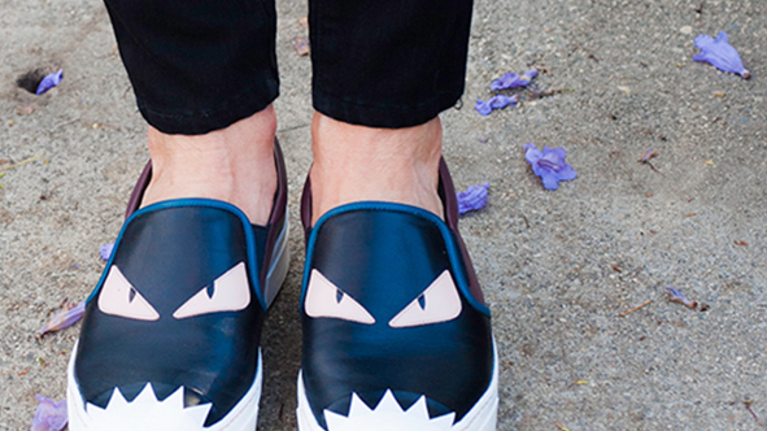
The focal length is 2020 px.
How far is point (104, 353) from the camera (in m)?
1.115
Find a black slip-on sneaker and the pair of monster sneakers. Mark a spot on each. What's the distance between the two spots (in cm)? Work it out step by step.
Black slip-on sneaker: pixel (174, 349), depth ≈ 110.5 cm
Pair of monster sneakers: pixel (352, 362), depth ≈ 110.0 cm
Gap in the image plane ≈ 9.7 cm
Depth gap = 110.5 - 110.0 = 0.5 cm
Total distance = √(gap in the image plane² + depth gap²) = √(9.7² + 0.5²) = 9.7 cm
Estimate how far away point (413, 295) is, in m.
1.120
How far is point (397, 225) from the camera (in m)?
1.138
